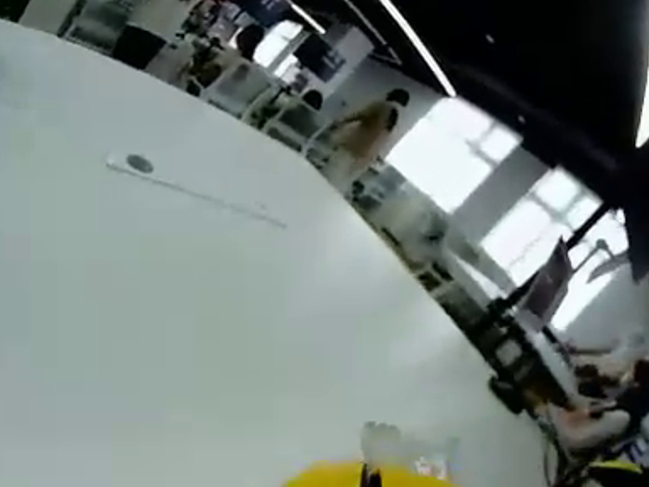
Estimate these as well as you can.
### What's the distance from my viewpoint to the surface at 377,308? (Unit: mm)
533 mm

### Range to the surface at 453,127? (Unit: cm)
515.4 cm

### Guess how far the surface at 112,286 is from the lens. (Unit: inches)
8.8 in

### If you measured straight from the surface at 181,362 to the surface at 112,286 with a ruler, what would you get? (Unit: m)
0.076 m

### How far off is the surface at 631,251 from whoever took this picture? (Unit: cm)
74.5 cm

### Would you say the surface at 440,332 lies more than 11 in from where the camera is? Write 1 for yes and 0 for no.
1

